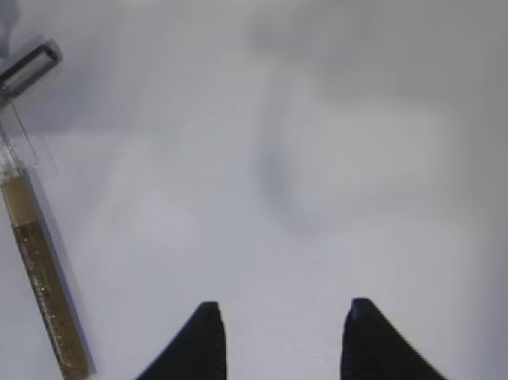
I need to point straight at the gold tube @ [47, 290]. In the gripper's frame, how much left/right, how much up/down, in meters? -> 0.129 meters left; 0.099 meters down
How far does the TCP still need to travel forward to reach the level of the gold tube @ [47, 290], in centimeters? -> 16.3 centimeters
